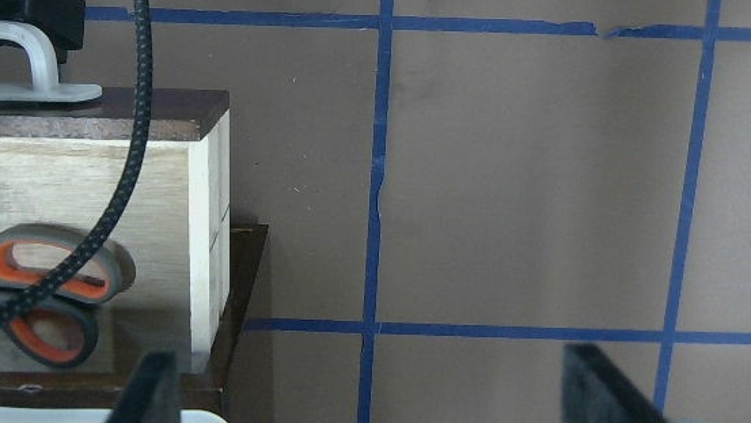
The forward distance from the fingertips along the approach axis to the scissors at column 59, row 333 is 17.1 cm.
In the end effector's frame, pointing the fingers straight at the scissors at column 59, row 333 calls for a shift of 15.4 cm left and 6.9 cm down.
